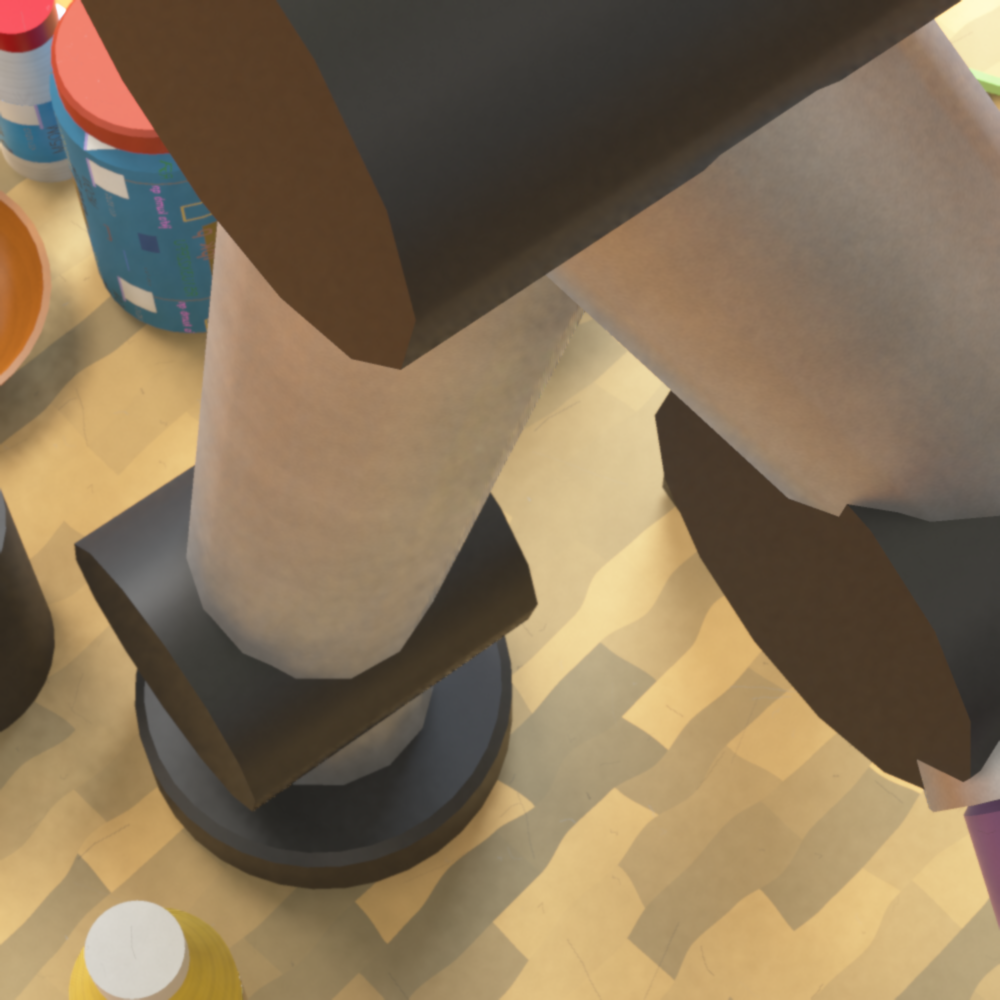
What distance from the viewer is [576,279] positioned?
0.451 m

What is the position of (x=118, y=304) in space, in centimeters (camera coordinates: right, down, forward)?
(-15.2, -7.8, 107.3)

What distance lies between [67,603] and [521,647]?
0.567 feet

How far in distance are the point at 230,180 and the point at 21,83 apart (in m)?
0.638

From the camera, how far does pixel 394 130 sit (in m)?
0.356

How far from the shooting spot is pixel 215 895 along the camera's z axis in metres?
0.971

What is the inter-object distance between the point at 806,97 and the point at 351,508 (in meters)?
0.234

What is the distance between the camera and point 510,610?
0.874 m

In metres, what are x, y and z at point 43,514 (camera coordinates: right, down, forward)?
(-0.176, 0.006, 1.035)

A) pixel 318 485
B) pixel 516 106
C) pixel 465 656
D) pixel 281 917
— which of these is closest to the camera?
pixel 516 106

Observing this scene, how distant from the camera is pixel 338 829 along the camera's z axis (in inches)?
37.21

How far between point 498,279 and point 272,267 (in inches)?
2.19

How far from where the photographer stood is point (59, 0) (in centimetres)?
187.9

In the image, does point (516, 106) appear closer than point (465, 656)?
Yes

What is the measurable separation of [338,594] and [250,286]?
0.666ft

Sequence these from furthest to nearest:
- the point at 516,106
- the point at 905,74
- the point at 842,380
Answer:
the point at 842,380 → the point at 905,74 → the point at 516,106

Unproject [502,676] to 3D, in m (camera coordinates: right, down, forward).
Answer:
(0.001, 0.064, 0.970)

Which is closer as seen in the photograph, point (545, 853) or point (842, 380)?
point (842, 380)

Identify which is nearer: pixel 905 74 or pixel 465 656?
pixel 905 74

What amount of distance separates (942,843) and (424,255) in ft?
2.140

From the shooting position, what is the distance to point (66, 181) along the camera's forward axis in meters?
1.097

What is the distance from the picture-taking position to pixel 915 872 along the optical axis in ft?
3.197

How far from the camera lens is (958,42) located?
112.4 centimetres
